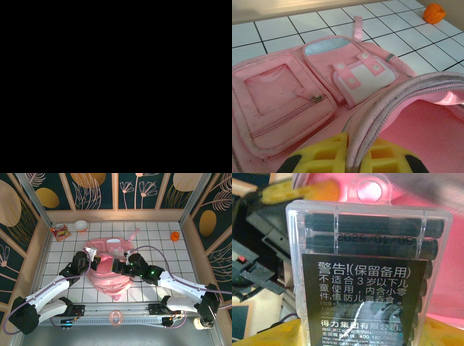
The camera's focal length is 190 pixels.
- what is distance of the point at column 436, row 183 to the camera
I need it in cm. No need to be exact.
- 8cm.
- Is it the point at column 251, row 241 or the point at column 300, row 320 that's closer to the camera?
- The point at column 300, row 320.
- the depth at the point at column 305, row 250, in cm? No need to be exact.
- 7cm.
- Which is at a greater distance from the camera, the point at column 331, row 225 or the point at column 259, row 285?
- The point at column 259, row 285.
